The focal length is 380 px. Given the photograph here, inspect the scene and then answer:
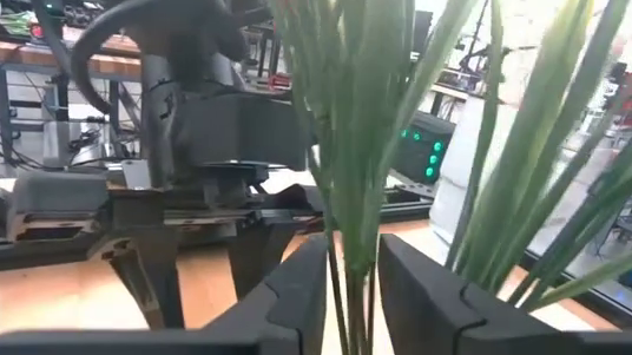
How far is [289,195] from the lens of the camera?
0.246 metres

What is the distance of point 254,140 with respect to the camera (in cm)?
17.6

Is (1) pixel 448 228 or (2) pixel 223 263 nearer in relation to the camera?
(2) pixel 223 263

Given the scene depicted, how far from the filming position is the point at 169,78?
21.0 cm

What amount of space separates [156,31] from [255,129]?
0.250 ft

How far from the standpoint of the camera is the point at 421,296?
0.072 m

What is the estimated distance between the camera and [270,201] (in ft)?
0.793

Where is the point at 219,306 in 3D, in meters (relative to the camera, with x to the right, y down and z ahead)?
(-0.076, 0.101, 0.295)

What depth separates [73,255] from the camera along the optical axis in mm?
309

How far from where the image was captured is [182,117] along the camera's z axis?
194 mm

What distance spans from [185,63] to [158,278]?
117mm

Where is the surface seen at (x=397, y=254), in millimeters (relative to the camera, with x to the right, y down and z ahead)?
(19, 18, 89)

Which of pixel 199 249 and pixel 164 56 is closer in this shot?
pixel 164 56

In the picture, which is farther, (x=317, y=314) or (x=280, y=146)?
(x=280, y=146)

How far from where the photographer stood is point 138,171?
0.610ft

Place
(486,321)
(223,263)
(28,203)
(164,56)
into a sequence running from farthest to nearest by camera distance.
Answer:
(223,263)
(164,56)
(28,203)
(486,321)

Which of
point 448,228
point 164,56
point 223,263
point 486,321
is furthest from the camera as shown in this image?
point 448,228

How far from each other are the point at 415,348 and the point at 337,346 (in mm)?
223

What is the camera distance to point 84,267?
12.02 inches

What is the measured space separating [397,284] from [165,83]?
177 mm

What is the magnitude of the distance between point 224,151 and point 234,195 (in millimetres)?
40

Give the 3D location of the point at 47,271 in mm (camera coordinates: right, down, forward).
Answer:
(-209, 74, 291)

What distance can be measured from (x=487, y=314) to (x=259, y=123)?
0.449ft
